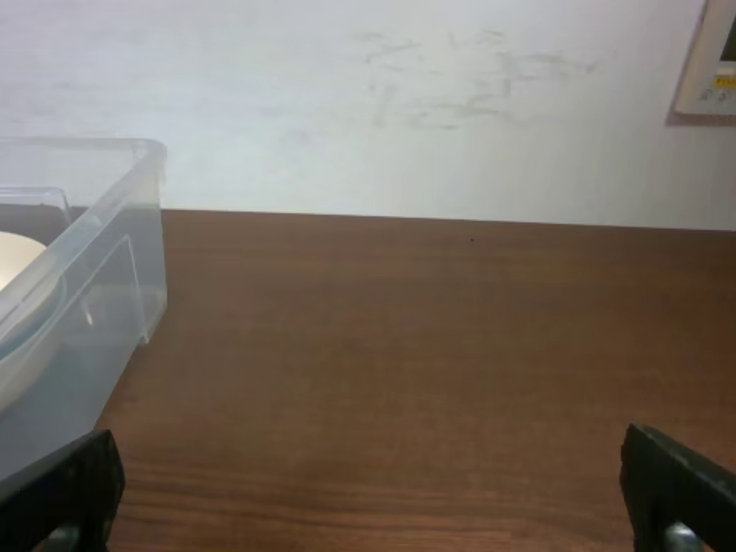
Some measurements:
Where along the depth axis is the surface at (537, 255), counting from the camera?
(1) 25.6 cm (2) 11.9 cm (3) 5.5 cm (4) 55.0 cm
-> 4
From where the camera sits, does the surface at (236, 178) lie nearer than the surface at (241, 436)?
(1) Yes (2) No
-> 2
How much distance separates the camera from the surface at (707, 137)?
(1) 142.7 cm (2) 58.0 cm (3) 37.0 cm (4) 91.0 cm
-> 2
